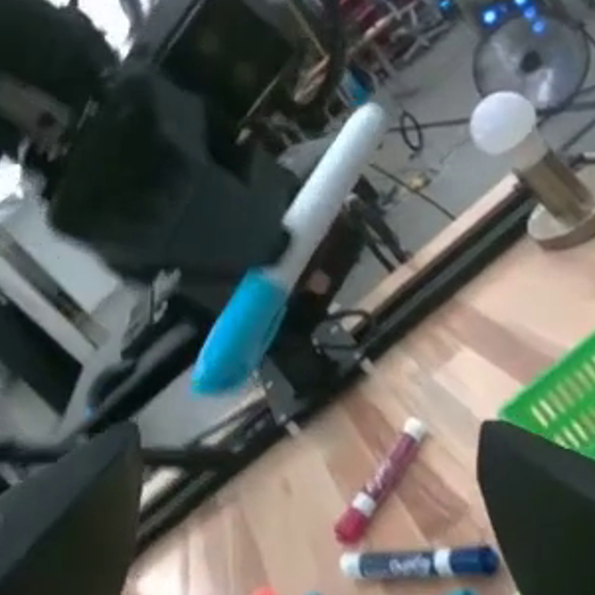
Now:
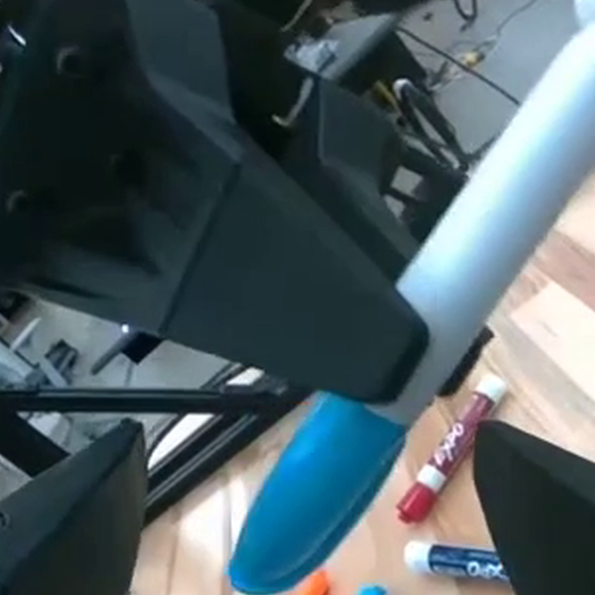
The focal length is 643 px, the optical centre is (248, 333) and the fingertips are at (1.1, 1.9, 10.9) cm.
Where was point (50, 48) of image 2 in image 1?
[114, 110]
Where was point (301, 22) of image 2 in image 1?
[248, 121]
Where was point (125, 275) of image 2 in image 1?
[145, 226]
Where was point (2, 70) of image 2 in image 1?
[82, 124]
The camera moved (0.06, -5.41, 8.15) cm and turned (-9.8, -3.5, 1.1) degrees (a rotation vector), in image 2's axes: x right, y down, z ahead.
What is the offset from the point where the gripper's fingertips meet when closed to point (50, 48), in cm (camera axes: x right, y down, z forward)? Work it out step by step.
In image 1: (114, 110)
Lens distortion: small
With the camera's turn undone = (114, 110) rotated by (9.8, 3.5, -1.1) degrees = (140, -16)
Shift in x = 140 - 50 = 90 px
Pixels from centre = 140 - 248 = -108 px
Depth = (focal length * move right - pixels from centre * move ahead) / shift = (643 * 0.06 - (-108) * 8.15) / 90 = (38.58 - (-880.2)) / 90 = 918.78 / 90 = 10.2 cm
Right of the camera = (x - centre x) * depth / focal length = (50 - 248) * 10.2 / 643 = -3.1 cm
Down from the camera = (y - centre y) * depth / focal length = (48 - 333) * 10.2 / 643 = -4.5 cm
From the fingertips = (right, down, depth) - fingertips = (-3.1, -4.5, 10.2) - (1.1, 1.9, 10.9) = (-4.2, -6.4, -0.7) cm
If I closed now, would that point be between the fingertips? no
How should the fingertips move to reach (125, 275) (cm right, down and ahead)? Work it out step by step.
In image 1: (145, 226)
Lens distortion: small
With the camera's turn undone = (145, 226) rotated by (9.8, 3.5, -1.1) degrees = (178, 112)
Shift in y = 112 - 275 = -163 px
Pixels from centre = 112 - 333 = -221 px
Depth = (focal length * move down - pixels from centre * move ahead) / shift = (643 * (-5.41) - (-221) * 8.15) / (-163) = (-3478.63 - (-1801.15)) / (-163) = -1677.48 / (-163) = 10.3 cm
Right of the camera = (x - centre x) * depth / focal length = (125 - 248) * 10.3 / 643 = -2.0 cm
Down from the camera = (y - centre y) * depth / focal length = (275 - 333) * 10.3 / 643 = -0.9 cm
From the fingertips = (right, down, depth) - fingertips = (-2.0, -0.9, 10.3) - (1.1, 1.9, 10.9) = (-3.1, -2.8, -0.6) cm
If I closed now, would that point be between the fingertips? no
